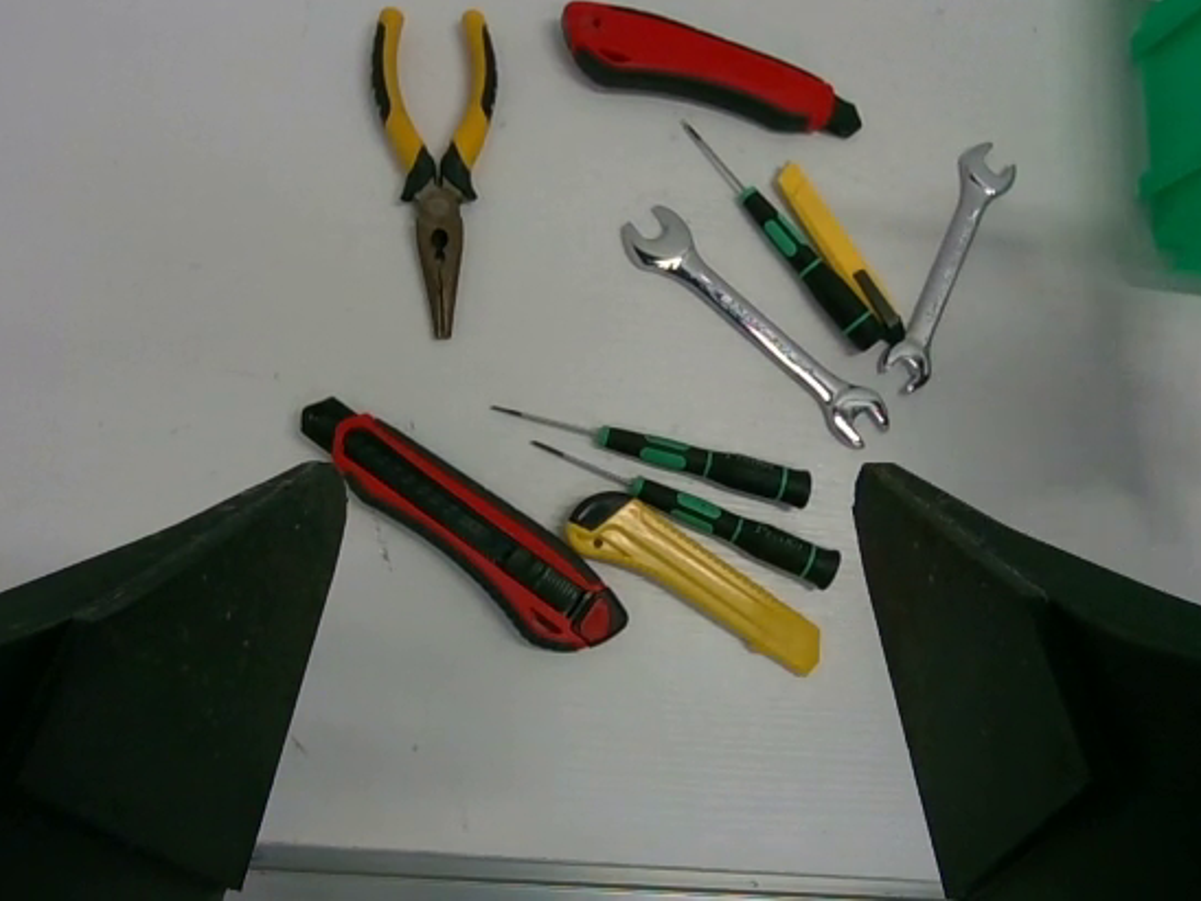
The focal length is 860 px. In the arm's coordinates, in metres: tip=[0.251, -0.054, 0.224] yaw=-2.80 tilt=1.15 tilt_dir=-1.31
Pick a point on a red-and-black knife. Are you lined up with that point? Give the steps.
Red-and-black knife: pixel (540, 582)
Spot straight below the gripper: (528, 556)
Gap right in the picture ≈ 0.005 m
Gap up in the picture ≈ -0.009 m
Picture right, in the arm's axes = (cos(yaw), sin(yaw)) = (cos(-2.80), sin(-2.80)) = (-0.942, -0.335)
Picture up, in the arm's axes = (-sin(yaw), cos(yaw)) = (0.335, -0.942)
Move = gap right × picture right + gap up × picture up = 0.005 × (-0.942, -0.335) + (-0.009) × (0.335, -0.942) = (-0.008, 0.007) m
Target = tip + move = (0.251, -0.054) + (-0.008, 0.007) = (0.243, -0.047) m
Distance to move = √((-0.008)² + 0.007²) = 0.011 m
Lined up (within 0.02 m)? 0.011 < 0.02, so yes
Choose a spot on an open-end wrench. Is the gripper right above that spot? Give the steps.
Open-end wrench: pixel (671, 255)
Spot straight below the gripper: (528, 556)
Gap right in the picture ≈ 0.064 m
Gap up in the picture ≈ 0.142 m
Picture right, in the arm's axes = (cos(yaw), sin(yaw)) = (cos(-2.80), sin(-2.80)) = (-0.942, -0.335)
Picture up, in the arm's axes = (-sin(yaw), cos(yaw)) = (0.335, -0.942)
Move = gap right × picture right + gap up × picture up = 0.064 × (-0.942, -0.335) + 0.142 × (0.335, -0.942) = (-0.013, -0.155) m
Target = tip + move = (0.251, -0.054) + (-0.013, -0.155) = (0.238, -0.209) m
Distance to move = √((-0.013)² + (-0.155)²) = 0.156 m
Lined up (within 0.02 m)? 0.156 ≥ 0.02, so no
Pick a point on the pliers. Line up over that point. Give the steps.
Pliers: pixel (437, 187)
Spot straight below the gripper: (528, 556)
Gap right in the picture ≈ -0.045 m
Gap up in the picture ≈ 0.165 m
Picture right, in the arm's axes = (cos(yaw), sin(yaw)) = (cos(-2.80), sin(-2.80)) = (-0.942, -0.335)
Picture up, in the arm's axes = (-sin(yaw), cos(yaw)) = (0.335, -0.942)
Move = gap right × picture right + gap up × picture up = -0.045 × (-0.942, -0.335) + 0.165 × (0.335, -0.942) = (0.098, -0.140) m
Target = tip + move = (0.251, -0.054) + (0.098, -0.140) = (0.349, -0.194) m
Distance to move = √(0.098² + (-0.140)²) = 0.171 m
Lined up before the move (within 0.02 m)? 0.171 ≥ 0.02, so no
